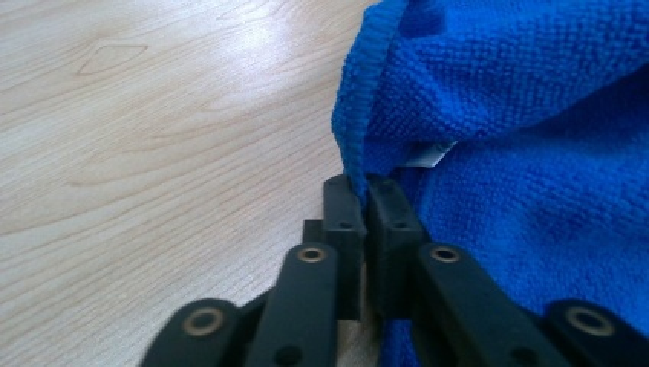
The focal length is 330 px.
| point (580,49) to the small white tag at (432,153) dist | 43 mm. |
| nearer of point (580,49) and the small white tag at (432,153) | Point (580,49). |
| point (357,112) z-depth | 83 mm. |
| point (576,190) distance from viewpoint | 91 mm. |
